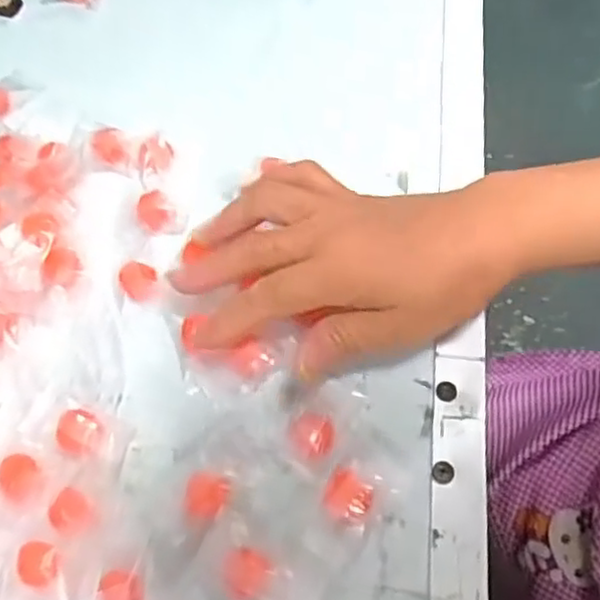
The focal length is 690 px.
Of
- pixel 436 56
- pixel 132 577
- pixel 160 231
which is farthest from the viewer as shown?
pixel 436 56

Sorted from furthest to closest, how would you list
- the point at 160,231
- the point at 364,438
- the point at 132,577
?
1. the point at 160,231
2. the point at 364,438
3. the point at 132,577

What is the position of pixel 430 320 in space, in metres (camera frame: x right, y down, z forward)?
(0.059, 0.009, 0.312)

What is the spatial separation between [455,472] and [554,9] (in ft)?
4.370

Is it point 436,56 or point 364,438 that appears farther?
point 436,56

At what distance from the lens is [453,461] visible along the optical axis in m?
0.320

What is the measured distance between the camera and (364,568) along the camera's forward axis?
12.07 inches

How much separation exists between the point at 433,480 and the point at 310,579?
71mm

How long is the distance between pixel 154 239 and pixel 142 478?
136 millimetres

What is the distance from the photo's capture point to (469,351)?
342 mm

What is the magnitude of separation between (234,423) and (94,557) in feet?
0.280

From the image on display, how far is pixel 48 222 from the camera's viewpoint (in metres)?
0.382

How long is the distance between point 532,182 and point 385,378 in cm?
11.7

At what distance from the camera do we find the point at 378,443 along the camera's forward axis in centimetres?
32.7

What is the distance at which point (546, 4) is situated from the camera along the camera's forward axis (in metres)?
1.396

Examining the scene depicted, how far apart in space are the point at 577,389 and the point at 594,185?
12.6 centimetres

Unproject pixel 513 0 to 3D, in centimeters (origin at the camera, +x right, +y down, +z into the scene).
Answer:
(43.2, -60.6, 139.3)

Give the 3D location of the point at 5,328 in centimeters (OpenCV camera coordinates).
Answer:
(-15.7, 1.5, 37.0)

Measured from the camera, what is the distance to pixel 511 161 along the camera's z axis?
1.185m

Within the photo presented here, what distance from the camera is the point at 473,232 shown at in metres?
0.314

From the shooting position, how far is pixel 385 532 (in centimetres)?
31.2

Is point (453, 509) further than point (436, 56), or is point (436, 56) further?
point (436, 56)
